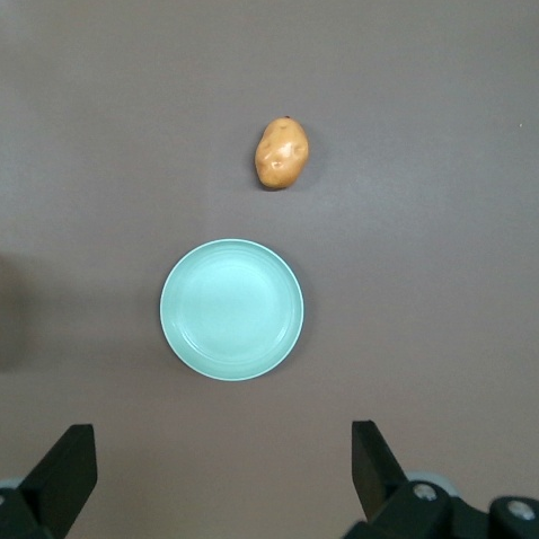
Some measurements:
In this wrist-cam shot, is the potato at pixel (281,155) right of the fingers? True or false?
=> true
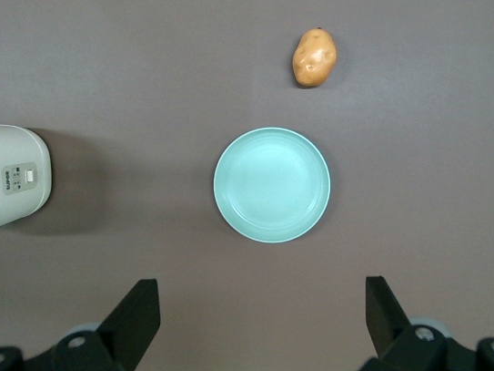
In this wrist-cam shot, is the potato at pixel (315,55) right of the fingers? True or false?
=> true
